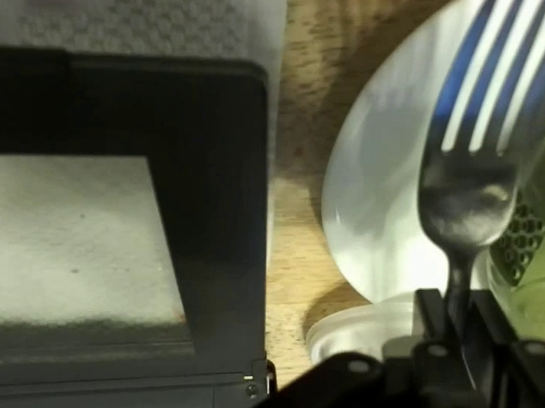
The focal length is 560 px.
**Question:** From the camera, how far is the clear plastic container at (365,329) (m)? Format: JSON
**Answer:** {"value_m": 0.246}

